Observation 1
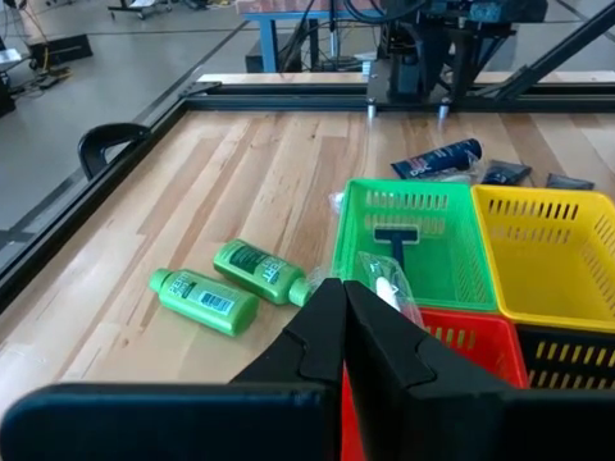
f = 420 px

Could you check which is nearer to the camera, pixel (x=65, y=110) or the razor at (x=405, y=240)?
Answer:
the razor at (x=405, y=240)
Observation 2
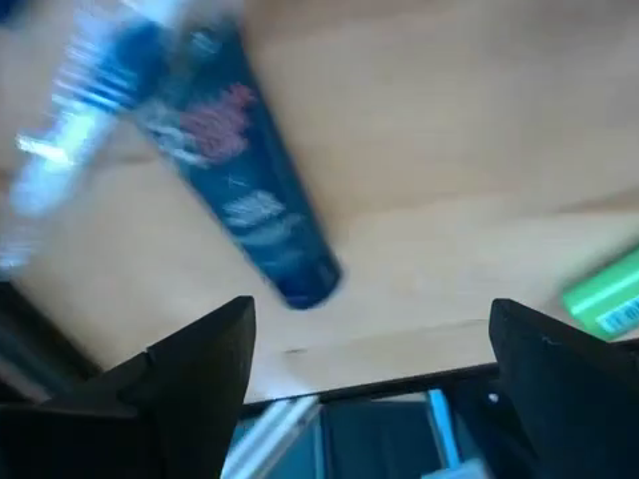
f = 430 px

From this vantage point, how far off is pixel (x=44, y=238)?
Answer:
around 187 mm
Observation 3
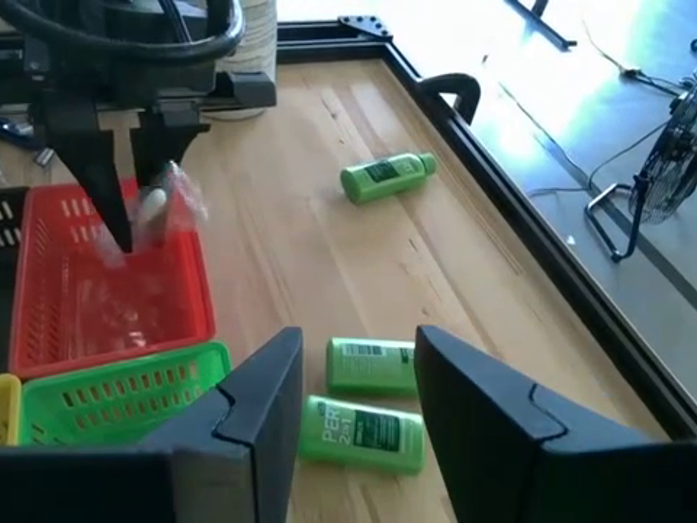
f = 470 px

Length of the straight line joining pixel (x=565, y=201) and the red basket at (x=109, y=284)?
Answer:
around 1856 mm
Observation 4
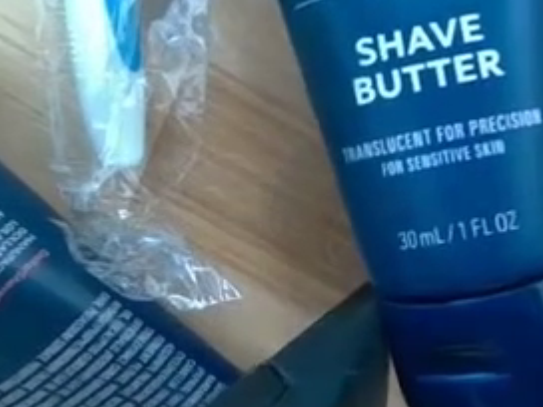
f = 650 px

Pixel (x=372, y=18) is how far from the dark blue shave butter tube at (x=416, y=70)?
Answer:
around 8 mm
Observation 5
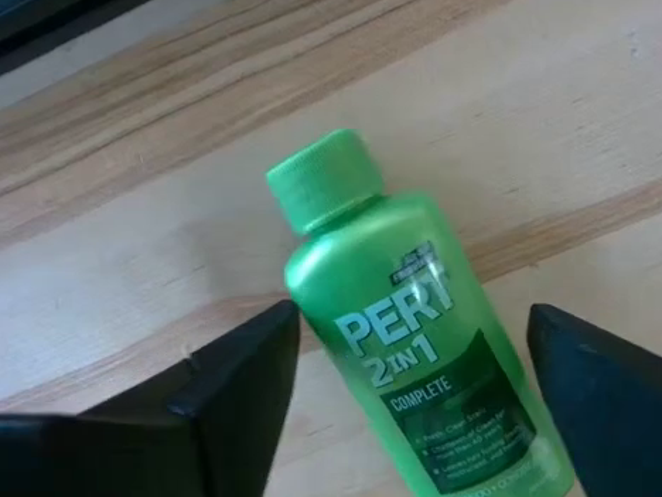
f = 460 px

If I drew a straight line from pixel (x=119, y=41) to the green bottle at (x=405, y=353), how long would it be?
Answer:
around 96 mm
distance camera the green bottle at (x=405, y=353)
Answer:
around 90 mm
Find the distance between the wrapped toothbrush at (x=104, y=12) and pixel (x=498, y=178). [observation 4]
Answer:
around 62 mm
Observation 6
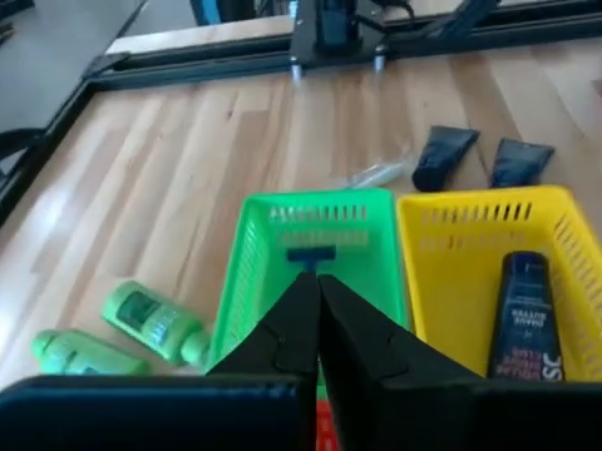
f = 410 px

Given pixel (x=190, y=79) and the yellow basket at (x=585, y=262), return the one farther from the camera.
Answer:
pixel (x=190, y=79)
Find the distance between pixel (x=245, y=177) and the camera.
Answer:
around 427 mm
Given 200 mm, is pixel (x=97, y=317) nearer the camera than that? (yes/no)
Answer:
no
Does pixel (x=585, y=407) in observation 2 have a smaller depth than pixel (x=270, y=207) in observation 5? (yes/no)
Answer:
yes
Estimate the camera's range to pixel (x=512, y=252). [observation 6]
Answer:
around 288 mm
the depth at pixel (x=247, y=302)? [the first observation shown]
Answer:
around 331 mm
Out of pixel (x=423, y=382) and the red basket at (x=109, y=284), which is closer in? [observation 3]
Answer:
pixel (x=423, y=382)
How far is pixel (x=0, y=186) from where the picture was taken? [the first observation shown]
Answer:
around 2315 mm
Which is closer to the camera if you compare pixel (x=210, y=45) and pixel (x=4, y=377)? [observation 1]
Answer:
pixel (x=4, y=377)
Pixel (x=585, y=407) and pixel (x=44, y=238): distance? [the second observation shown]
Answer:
around 202 mm
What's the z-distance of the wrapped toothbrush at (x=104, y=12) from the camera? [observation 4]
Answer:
around 101 mm
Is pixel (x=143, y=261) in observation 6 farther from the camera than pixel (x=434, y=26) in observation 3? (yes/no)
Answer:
no
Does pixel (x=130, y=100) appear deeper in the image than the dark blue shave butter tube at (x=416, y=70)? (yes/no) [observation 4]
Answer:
yes
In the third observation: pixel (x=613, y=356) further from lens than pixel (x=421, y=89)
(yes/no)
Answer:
no
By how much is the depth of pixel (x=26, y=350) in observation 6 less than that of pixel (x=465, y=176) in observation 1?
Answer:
165 mm
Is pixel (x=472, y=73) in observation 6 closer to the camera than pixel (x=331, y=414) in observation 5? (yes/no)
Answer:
no
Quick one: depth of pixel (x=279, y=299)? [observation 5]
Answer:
around 118 mm
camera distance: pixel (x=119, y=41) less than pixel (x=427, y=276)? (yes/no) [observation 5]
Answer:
no
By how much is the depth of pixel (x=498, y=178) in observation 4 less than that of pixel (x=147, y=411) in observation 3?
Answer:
213 mm
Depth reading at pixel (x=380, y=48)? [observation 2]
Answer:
around 137 mm
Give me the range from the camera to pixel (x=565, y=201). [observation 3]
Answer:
around 1877 mm
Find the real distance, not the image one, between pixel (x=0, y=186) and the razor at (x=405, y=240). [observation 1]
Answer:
around 2665 mm
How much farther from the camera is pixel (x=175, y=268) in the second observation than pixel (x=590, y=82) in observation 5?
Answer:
105 mm
